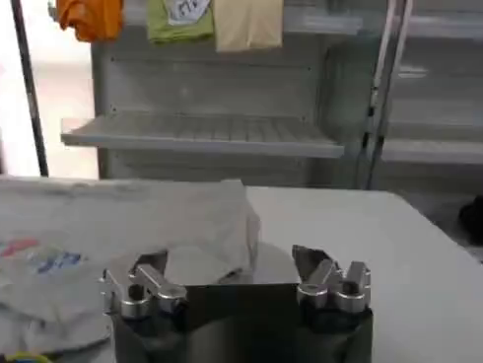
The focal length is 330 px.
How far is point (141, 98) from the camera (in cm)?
136.7
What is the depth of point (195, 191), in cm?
49.8
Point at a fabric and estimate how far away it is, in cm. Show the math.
Pixel: (247, 19)
Endpoints: (215, 26), (282, 26)
Apparent size = 282 - 215 = 67 px
Real size ~ 18.9 cm
Depth = focal length * real size / apparent size = 330 * 18.9 / 67 = 93.1 cm
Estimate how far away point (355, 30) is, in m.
0.937
